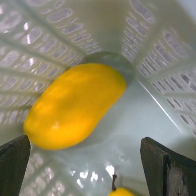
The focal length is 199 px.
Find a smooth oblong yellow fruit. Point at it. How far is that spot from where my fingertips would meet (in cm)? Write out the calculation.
Where the fingertips would meet: at (88, 139), depth ≈ 14.9 cm
Smooth oblong yellow fruit: at (73, 105), depth ≈ 19.3 cm
Ahead = object depth - fingertip depth = 19.3 - 14.9 = 4.4 cm
Right of the fingertips ≈ -1.5 cm
Down from the fingertips ≈ -2.7 cm
Distance = sqrt(ahead^2 + right^2 + down^2) = sqrt(4.4^2 + (-1.5)^2 + (-2.7)^2) = 5.4 cm
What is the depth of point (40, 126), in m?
0.201
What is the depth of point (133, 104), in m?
0.231
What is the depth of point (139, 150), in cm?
23.9
